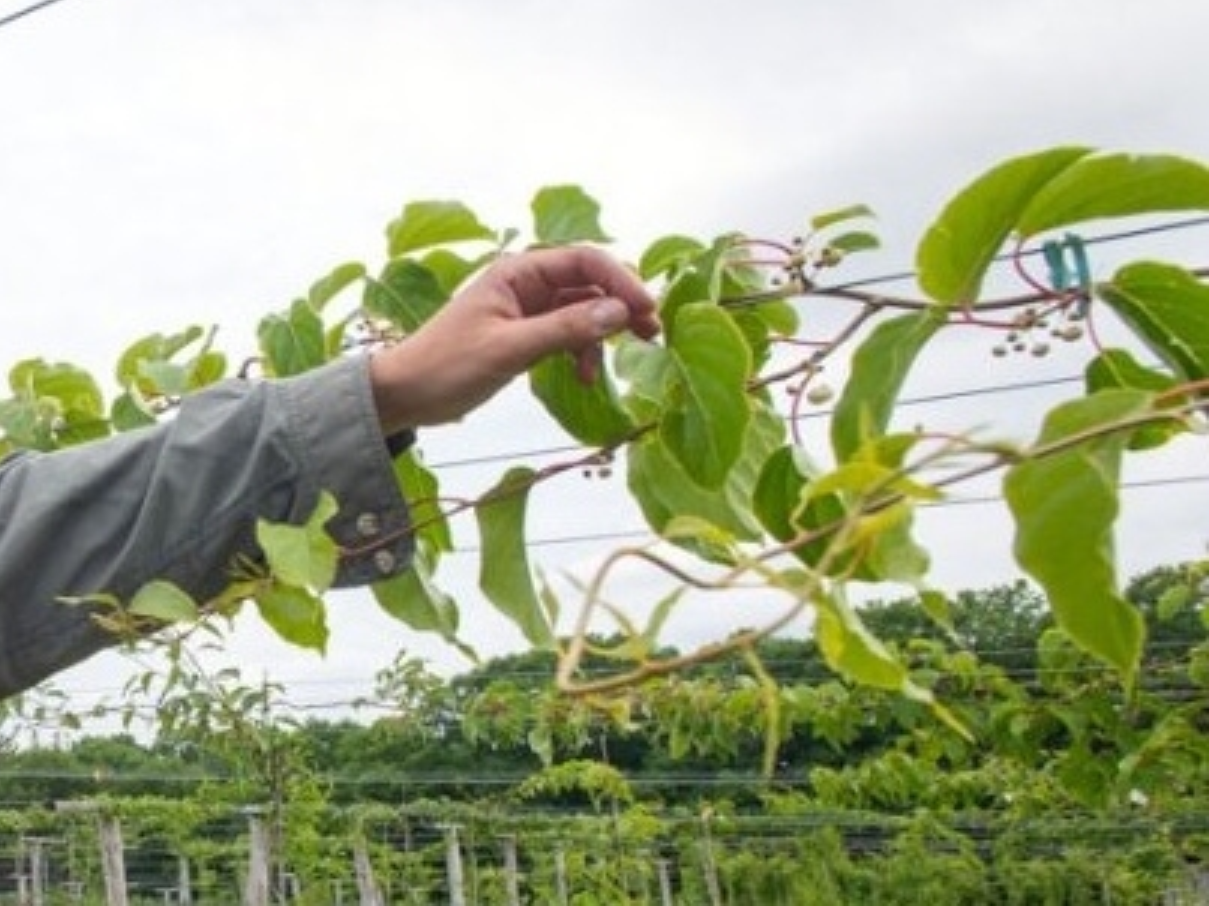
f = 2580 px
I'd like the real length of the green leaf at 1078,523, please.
Roughly 12 centimetres

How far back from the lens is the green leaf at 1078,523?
Roughly 124 centimetres

